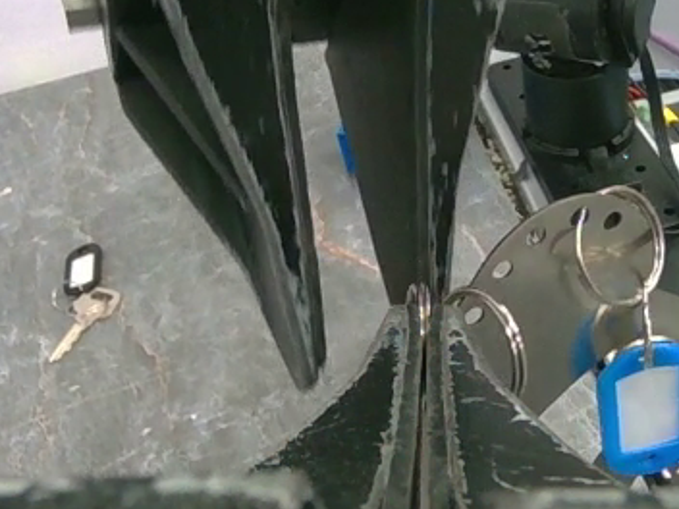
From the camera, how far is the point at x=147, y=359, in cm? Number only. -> 46.3
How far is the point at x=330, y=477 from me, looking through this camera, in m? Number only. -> 0.080
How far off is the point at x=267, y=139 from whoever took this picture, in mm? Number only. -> 141
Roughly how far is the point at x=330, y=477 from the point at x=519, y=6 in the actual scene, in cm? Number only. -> 37.2
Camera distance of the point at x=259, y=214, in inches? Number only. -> 5.9
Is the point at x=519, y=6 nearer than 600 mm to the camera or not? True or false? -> True
